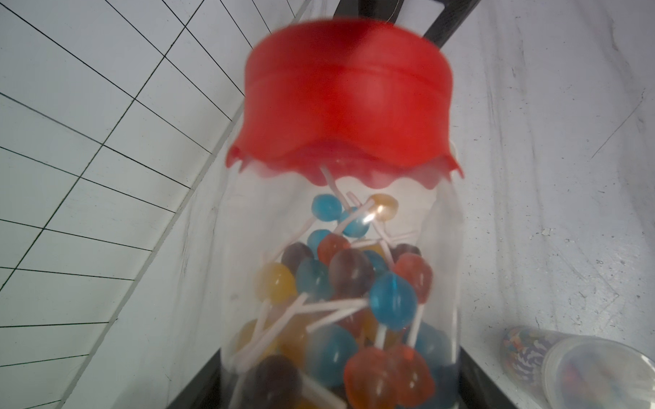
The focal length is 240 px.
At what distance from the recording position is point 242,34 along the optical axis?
0.471m

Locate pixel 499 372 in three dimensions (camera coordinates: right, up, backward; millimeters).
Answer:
(166, -152, -227)

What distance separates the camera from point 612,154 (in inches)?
9.90

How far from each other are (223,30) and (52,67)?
9.48 inches

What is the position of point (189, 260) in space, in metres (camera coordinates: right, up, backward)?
(-0.220, -0.085, -0.399)

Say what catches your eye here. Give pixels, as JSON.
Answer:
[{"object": "jar", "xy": [337, 288]}]

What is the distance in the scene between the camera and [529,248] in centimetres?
25.0

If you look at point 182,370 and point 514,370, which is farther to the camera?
point 182,370

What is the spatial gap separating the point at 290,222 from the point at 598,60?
16.95 inches

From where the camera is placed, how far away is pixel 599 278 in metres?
0.224

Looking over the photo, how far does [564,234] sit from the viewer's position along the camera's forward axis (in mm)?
244

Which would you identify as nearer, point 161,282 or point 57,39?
point 57,39

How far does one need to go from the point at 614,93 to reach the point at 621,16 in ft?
0.363

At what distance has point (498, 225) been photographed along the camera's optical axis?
26.7 centimetres

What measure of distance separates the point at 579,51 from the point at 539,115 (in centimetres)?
9.9

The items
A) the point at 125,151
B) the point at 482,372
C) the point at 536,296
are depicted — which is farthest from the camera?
the point at 125,151

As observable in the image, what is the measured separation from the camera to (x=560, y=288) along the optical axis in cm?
23.2

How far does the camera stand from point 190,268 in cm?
39.3
